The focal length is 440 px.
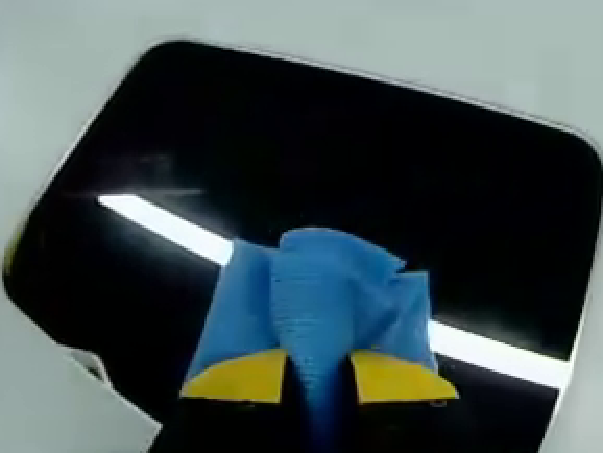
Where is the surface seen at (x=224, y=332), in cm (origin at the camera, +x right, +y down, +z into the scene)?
(-2.3, 3.3, 13.0)

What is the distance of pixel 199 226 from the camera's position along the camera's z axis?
165 mm

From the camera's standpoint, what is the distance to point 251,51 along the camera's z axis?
7.84 inches

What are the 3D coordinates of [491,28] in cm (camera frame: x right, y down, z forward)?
(9.3, -9.3, 18.3)

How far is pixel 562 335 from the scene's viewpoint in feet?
0.399

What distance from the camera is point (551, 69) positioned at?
167mm

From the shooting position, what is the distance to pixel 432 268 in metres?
0.141

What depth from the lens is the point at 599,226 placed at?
13.1 centimetres

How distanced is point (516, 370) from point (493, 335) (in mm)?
14

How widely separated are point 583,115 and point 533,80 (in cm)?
2.8

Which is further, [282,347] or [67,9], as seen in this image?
[67,9]

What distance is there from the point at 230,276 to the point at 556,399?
4.39 inches

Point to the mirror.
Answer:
(293,170)

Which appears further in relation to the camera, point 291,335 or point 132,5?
point 132,5

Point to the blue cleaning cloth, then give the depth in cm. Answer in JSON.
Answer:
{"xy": [314, 299], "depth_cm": 11.6}

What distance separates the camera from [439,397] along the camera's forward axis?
0.086 metres

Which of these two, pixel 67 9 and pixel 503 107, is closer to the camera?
pixel 503 107

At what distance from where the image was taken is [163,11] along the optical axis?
238 millimetres

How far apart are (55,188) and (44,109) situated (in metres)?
0.069
